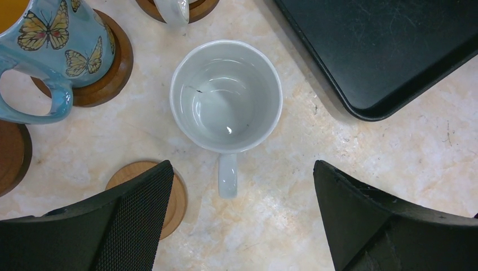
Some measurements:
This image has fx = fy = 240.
(1) To increase the gap between the white cup at 226,90 and the butterfly mug at 57,38 by moving only the white cup at 226,90, do I sweep it left or right in the image?
Options: left | right
Solution: right
(2) With two side-by-side cameras at this spot, which would have the smaller pixel offset between views: the butterfly mug at 57,38 or the white cup at 226,90?
Options: the butterfly mug | the white cup
Solution: the white cup
(3) Which side of the butterfly mug at 57,38 is the midpoint between the butterfly mug at 57,38 and the white cup at 226,90, left or right?
Options: right | left
Solution: right
(4) Is `depth(the butterfly mug at 57,38) - depth(the white cup at 226,90)` positive or negative?
Options: positive | negative
Solution: negative
(5) If y increases upward from the bottom of the image, is the y of the white cup at 226,90 minus the y of the butterfly mug at 57,38 positive or negative?
Options: negative | positive
Solution: negative
